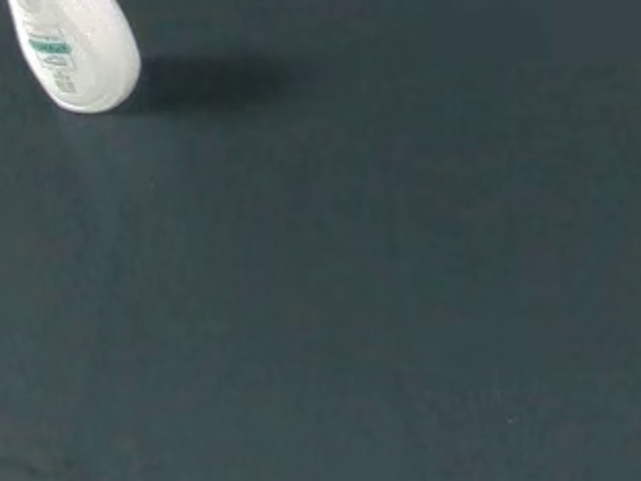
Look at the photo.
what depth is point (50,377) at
The camera is separated from point (50,377) by 49.7 cm.
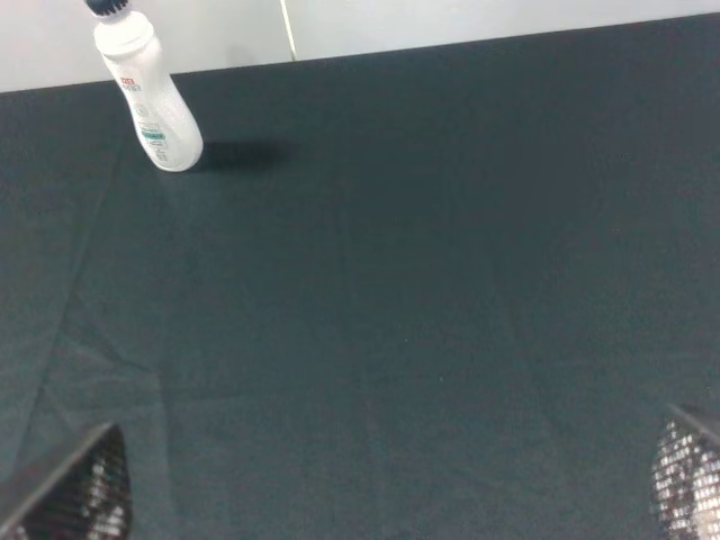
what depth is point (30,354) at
The camera is separated from point (30,354) by 47.5 cm.
